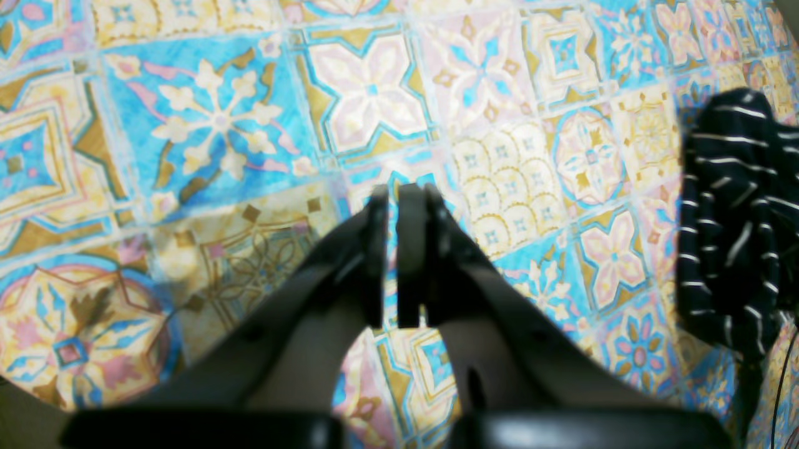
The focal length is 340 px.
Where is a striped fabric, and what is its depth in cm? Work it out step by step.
Location: (739, 209)
Endpoints: (732, 349), (747, 88)
Span in pixels = sqrt((747 - 732)^2 + (349 - 88)^2) = 261 px
Physical span ≈ 27.3 cm
Depth = focal length * physical span / span in pixels = 340 * 27.3 / 261 = 35.6 cm
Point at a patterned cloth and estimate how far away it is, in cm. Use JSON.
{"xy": [212, 119], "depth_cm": 17.9}
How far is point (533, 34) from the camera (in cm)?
27.1
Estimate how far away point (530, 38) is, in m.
0.27
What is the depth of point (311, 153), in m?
0.20
